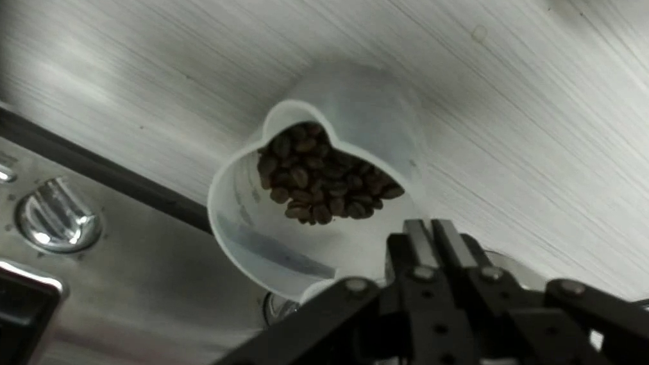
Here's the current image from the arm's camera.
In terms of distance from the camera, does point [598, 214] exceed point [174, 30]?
Yep.
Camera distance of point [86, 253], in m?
0.199 metres.
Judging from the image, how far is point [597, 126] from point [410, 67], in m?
0.110 metres.
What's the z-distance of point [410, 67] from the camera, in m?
0.226 metres.
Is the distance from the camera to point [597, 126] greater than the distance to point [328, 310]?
Yep.
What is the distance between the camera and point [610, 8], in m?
0.210 metres.
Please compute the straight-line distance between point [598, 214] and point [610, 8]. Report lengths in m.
0.134 metres.
